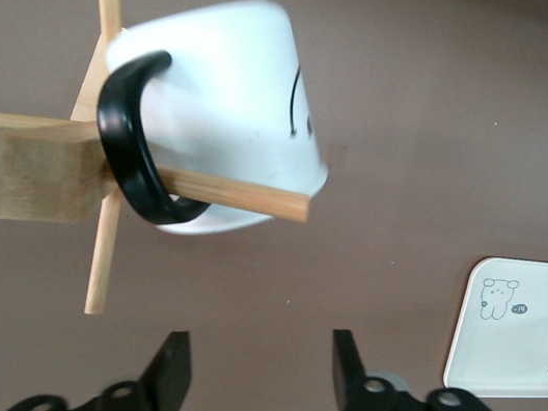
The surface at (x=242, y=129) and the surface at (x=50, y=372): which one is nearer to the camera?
the surface at (x=242, y=129)

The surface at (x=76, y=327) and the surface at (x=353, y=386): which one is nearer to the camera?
the surface at (x=353, y=386)

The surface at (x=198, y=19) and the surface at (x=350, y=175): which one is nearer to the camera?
the surface at (x=198, y=19)

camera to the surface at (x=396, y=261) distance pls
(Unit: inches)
20.7 inches

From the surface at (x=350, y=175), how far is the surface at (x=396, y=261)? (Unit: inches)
5.3 inches

